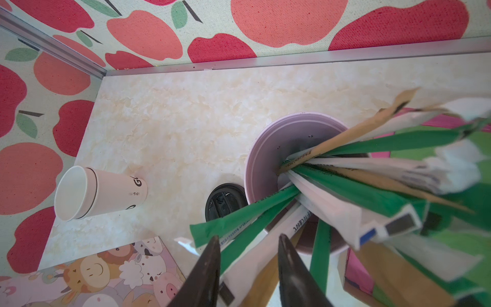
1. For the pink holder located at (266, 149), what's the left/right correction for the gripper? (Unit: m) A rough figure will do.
Right: 0.02 m
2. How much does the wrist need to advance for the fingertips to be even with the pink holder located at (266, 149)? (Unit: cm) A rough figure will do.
10 cm
